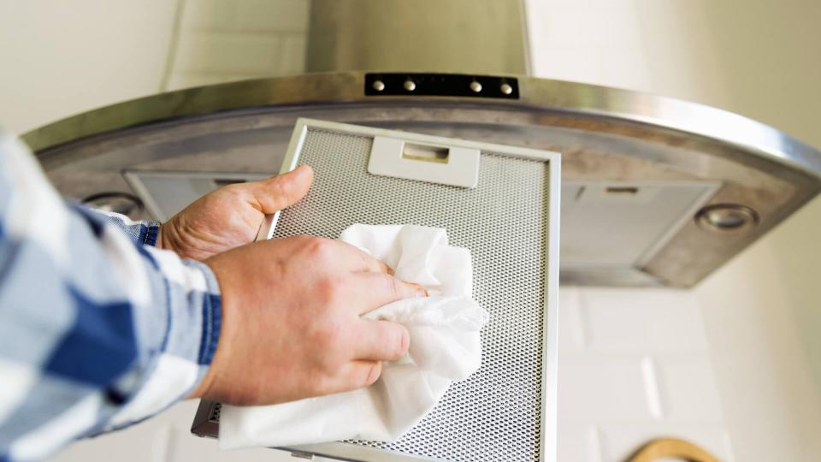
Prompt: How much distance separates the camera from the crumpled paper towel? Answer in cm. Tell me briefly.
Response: 52.7 centimeters.

